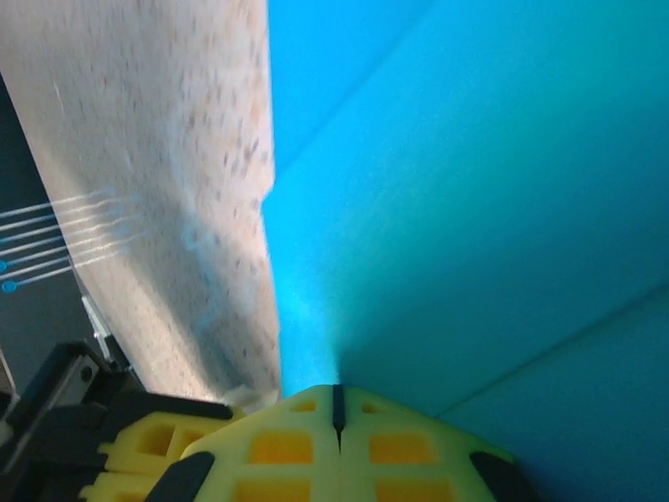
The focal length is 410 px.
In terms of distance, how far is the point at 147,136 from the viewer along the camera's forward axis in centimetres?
14.4

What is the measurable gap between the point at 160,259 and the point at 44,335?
0.614 metres

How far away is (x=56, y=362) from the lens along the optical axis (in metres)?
0.152

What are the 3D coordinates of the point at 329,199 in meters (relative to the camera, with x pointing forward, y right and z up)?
(0.076, -0.001, 0.010)

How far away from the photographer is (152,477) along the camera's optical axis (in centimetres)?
11.9

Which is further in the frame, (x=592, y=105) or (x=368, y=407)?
(x=368, y=407)

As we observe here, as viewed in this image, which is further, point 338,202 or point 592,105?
point 338,202

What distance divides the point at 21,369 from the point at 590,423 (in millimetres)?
824

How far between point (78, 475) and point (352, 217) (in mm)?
117

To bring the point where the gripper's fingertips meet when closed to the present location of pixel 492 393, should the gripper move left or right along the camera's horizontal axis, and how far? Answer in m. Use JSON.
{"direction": "right", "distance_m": 0.022}

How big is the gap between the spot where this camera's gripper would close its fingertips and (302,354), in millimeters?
20

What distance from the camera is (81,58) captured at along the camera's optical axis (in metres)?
0.178

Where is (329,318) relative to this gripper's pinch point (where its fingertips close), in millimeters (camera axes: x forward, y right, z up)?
(-2, -3, 21)

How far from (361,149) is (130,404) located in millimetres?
122

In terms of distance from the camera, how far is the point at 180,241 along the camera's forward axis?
156 millimetres

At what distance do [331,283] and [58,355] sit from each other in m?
0.130

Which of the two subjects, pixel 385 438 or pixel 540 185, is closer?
pixel 540 185

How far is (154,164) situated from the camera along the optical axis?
0.149m

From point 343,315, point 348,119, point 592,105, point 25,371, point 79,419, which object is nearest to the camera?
point 592,105

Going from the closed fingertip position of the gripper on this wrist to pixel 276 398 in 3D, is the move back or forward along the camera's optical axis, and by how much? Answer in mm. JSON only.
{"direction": "forward", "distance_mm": 42}

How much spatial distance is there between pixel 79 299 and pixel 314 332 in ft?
2.272

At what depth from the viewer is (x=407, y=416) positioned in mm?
74

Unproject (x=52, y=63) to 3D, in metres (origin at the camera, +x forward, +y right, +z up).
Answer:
(0.229, -0.160, 0.109)

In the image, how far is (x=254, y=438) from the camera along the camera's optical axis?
68mm

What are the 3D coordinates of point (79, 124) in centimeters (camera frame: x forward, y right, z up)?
(22.9, -14.5, 7.4)

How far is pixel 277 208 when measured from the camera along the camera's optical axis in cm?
9.2

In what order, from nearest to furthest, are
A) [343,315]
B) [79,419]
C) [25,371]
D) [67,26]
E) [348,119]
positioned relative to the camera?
[348,119], [343,315], [79,419], [67,26], [25,371]
